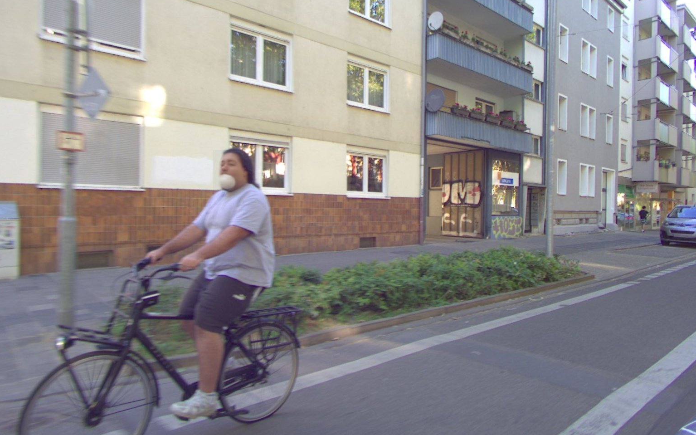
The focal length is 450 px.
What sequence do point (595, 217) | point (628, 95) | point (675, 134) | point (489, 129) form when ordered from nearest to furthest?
point (489, 129) → point (595, 217) → point (628, 95) → point (675, 134)

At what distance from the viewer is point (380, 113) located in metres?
14.8

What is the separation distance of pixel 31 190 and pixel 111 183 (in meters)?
1.43

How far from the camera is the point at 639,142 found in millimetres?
32421

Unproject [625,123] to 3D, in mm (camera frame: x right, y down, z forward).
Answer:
(18785, -6189, 31012)

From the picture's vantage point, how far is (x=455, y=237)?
18553mm

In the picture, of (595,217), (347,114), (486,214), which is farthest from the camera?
(595,217)

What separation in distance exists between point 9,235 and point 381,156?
10428 mm

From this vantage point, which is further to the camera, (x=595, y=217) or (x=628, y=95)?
(x=628, y=95)

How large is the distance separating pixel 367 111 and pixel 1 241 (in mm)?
10108

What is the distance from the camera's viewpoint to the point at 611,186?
98.4 ft

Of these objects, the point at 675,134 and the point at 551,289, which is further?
the point at 675,134

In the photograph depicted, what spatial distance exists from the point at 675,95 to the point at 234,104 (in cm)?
3587

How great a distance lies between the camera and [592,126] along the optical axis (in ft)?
89.9

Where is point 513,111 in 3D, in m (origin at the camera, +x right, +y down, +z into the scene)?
(7.75, -4.76, 21.16)

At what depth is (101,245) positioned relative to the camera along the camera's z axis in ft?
30.2

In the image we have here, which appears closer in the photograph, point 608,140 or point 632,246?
point 632,246

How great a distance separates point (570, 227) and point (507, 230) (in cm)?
650

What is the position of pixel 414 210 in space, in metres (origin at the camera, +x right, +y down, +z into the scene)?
(2.36, -0.26, 16.05)

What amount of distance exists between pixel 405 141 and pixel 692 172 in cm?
3462

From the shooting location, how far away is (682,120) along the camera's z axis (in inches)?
1452

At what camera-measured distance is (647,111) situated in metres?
34.4

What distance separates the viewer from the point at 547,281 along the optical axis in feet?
31.1
